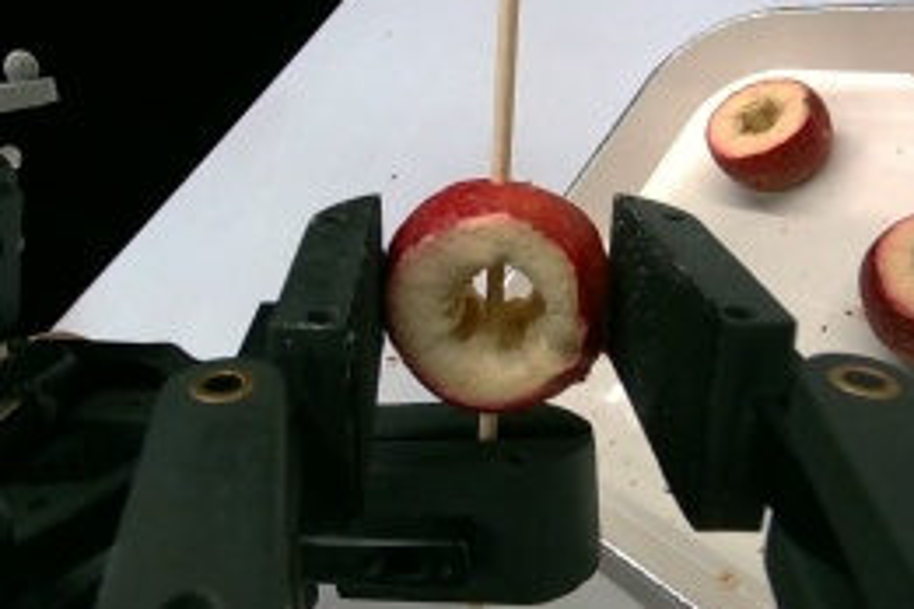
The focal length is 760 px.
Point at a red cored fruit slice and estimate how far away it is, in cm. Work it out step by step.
Position in the image: (502, 351)
Edge pixels: (497, 183), (497, 411)
Span in the image = 411 − 183 = 228 px
Actual span ≈ 2.5 cm
Depth = focal length × actual span ÷ span in the image = 760 × 2.5 ÷ 228 = 8.3 cm
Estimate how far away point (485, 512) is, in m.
0.10
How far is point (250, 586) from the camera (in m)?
0.04
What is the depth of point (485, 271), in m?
0.09
